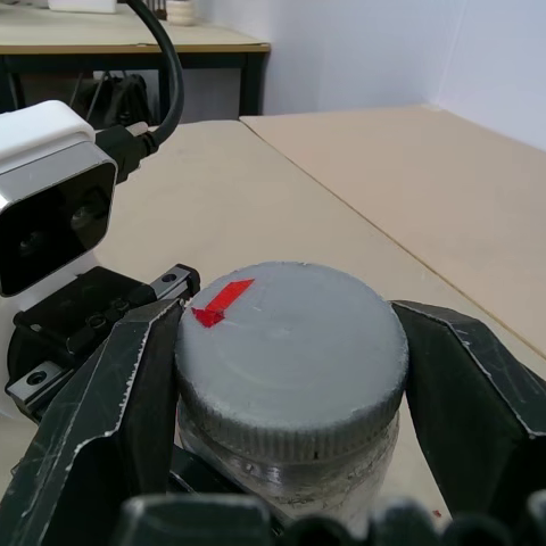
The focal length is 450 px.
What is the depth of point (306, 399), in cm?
7.9
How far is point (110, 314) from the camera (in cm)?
15.0
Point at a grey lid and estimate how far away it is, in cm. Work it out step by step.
Position in the image: (294, 380)
Opposite edges: (176, 362), (406, 362)
Size in the image = 406 − 176 = 230 px
Actual size ≈ 4.4 cm
Depth = focal length × actual size ÷ size in the image = 450 × 4.4 ÷ 230 = 8.6 cm
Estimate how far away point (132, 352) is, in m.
0.074
